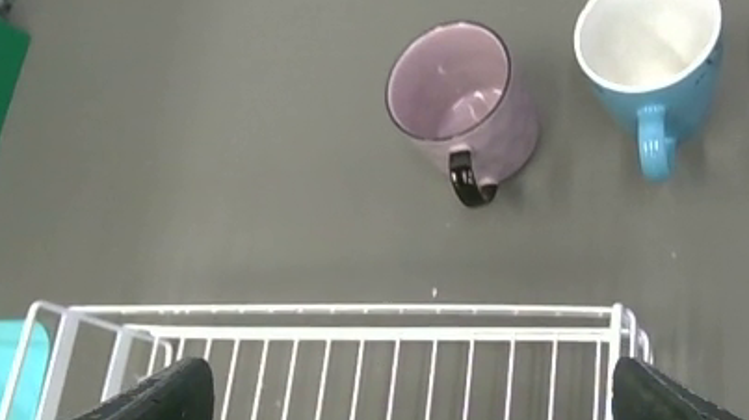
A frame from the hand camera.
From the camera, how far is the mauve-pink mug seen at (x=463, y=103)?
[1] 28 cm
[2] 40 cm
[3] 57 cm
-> 3
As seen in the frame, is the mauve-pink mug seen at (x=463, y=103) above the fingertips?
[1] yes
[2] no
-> 1
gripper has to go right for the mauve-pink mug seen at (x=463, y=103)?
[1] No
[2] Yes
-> 2
